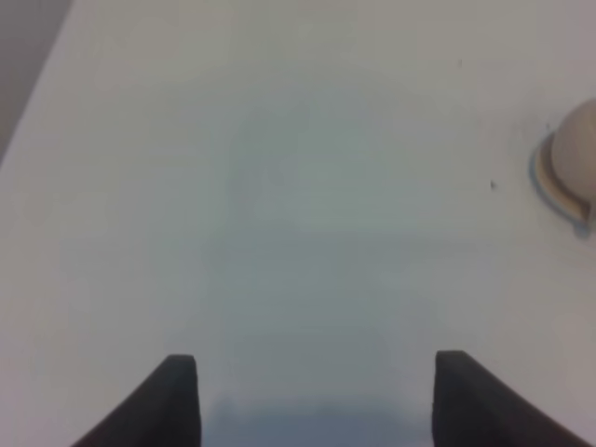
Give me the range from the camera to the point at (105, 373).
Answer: 0.368 meters
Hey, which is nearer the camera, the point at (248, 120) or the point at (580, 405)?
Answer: The point at (580, 405)
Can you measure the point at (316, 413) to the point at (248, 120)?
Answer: 0.249 meters
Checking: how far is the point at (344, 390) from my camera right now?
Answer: 0.362 meters
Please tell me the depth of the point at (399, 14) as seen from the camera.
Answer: 0.552 meters
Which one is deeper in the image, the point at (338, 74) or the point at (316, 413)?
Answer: The point at (338, 74)
